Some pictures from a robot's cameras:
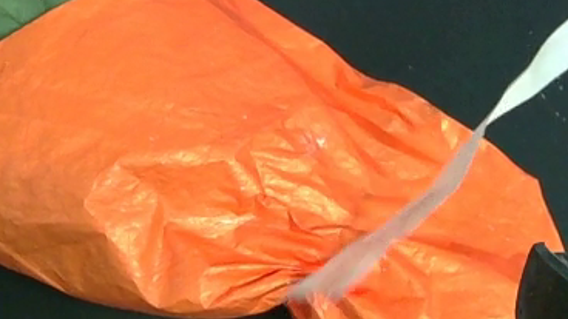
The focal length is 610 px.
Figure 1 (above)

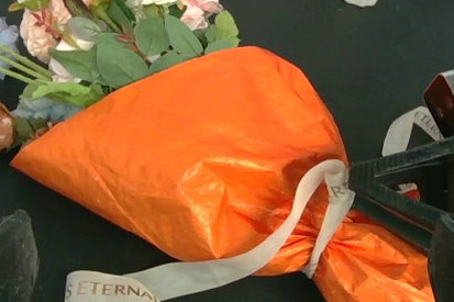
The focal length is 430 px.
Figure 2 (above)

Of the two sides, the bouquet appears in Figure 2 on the left.
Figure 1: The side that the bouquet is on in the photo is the left.
